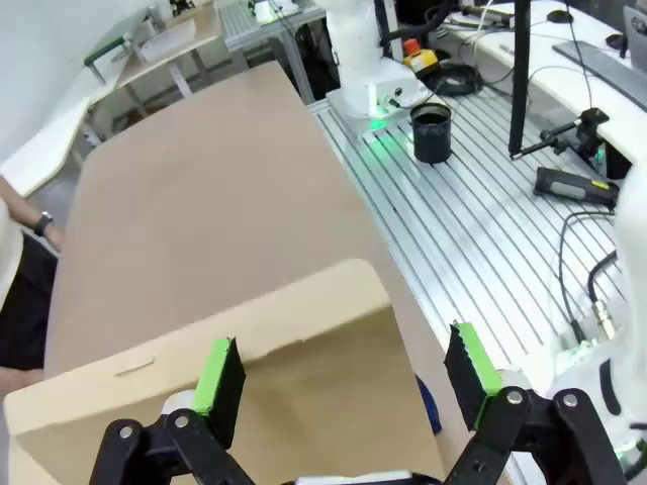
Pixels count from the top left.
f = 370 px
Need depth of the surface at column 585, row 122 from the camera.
Roughly 554 mm.
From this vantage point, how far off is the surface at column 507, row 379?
Roughly 99 mm.
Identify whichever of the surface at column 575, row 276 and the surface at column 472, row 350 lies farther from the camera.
The surface at column 575, row 276.
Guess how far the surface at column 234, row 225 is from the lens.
Roughly 541 mm.
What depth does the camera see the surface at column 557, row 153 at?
Roughly 538 mm.
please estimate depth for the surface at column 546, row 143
Roughly 556 mm.
